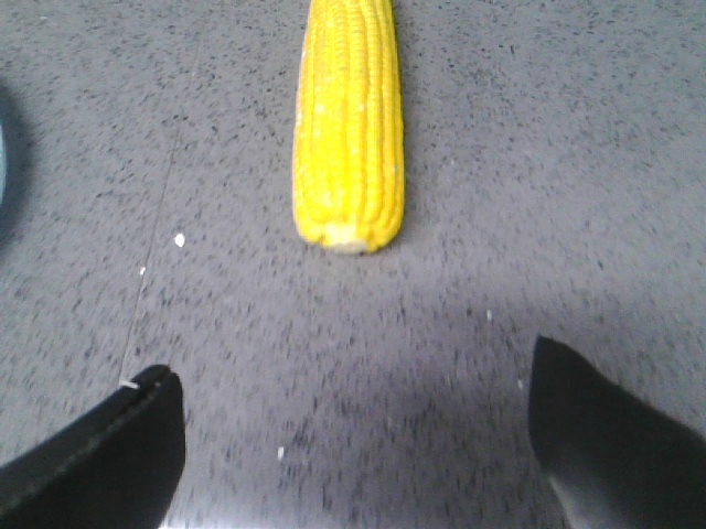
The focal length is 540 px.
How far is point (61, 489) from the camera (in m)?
0.072
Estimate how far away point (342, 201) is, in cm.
22.8
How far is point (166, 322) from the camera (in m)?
0.252
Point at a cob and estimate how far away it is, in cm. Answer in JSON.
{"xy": [349, 160], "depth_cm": 23.2}
